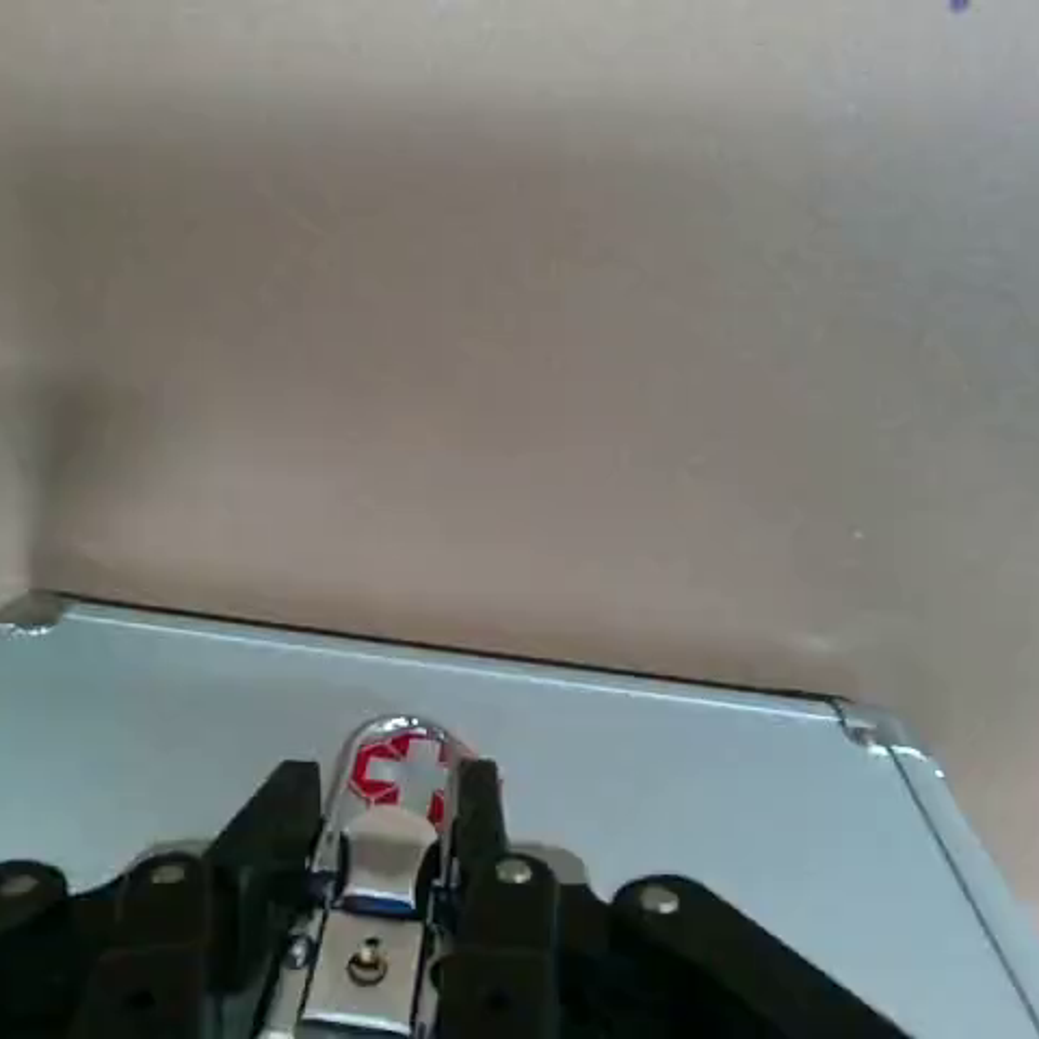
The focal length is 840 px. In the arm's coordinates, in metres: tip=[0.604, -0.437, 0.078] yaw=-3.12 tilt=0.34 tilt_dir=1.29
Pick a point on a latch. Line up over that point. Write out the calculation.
Latch: at (397, 782)
Going straight down, the gripper lands at: (385, 803)
Gap right in the picture: about 0.000 m
Gap up in the picture: about -0.008 m (measured parallel to the ground, though from here the point appears above the landing spot)
Picture right, in the arm's axes = (cos(yaw), sin(yaw)) = (cos(-3.12), sin(-3.12)) = (-1.000, -0.022)
Picture up, in the arm's axes = (-sin(yaw), cos(yaw)) = (0.022, -1.000)
Move = gap right * picture right + gap up * picture up = 0.000 * (-1.000, -0.022) + (-0.008) * (0.022, -1.000) = (0.000, 0.008) m
New position = tip + move = (0.604, -0.437) + (0.000, 0.008) = (0.604, -0.429) m
Distance to move = sqrt(0.000^2 + 0.008^2) = 0.008 m
Already lined up (within 0.02 m)? 0.008 < 0.02, so yes
